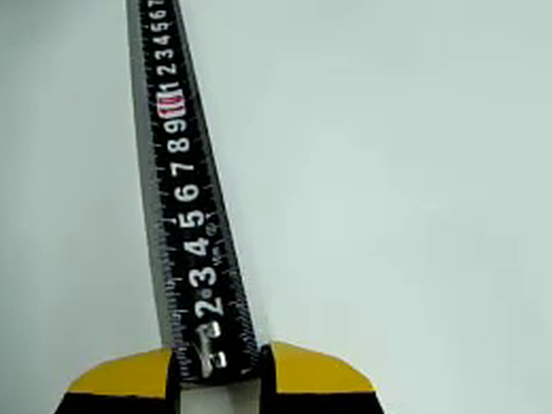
Query: Point (90,26) or point (173,306), farther from camera?
Result: Point (90,26).
Query: What distance separates point (77,32) from the camera (centimeters)?
Result: About 20.4 centimeters.
Query: Which is further into the scene, point (136,130) or point (406,49)?
Result: Point (406,49).
Query: Where along the depth axis is point (37,105), counting from the camera (centimeters)?
Result: About 18.1 centimeters.
Query: Tell me the distance from the viewpoint to point (260,134). Answer in centimeters.
Result: About 17.8 centimeters.
